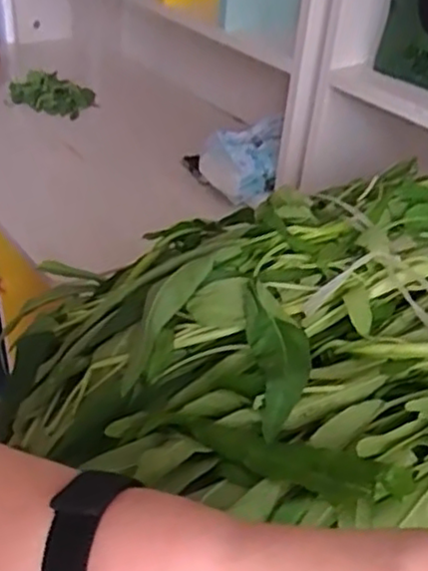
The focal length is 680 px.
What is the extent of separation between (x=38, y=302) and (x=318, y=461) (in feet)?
1.123

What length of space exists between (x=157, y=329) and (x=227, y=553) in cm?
25.5

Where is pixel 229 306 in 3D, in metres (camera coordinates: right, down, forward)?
(0.011, 0.017, 0.481)

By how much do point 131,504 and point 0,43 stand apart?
1.470 metres

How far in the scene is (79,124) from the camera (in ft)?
4.071

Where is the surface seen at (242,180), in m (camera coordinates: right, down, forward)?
(0.035, -0.126, 0.917)

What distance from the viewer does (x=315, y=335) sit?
1.664 feet

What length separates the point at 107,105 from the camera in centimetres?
126.0

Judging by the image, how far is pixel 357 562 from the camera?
222mm

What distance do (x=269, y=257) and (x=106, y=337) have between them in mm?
135

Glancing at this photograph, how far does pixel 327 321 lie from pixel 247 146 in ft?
1.579

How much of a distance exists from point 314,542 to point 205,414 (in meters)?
0.211

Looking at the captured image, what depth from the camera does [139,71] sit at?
1.240m

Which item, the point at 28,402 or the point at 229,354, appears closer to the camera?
the point at 229,354

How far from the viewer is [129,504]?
26.2cm

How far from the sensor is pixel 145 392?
48.5 cm

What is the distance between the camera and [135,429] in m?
0.447

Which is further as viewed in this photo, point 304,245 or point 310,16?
point 310,16

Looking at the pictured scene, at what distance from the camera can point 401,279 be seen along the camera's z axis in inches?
20.05

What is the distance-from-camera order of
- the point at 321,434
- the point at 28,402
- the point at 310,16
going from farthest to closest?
1. the point at 310,16
2. the point at 28,402
3. the point at 321,434

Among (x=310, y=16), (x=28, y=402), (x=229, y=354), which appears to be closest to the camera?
(x=229, y=354)

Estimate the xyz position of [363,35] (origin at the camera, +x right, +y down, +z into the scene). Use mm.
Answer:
(165, -271, 853)

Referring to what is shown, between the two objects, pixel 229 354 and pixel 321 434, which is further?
pixel 229 354
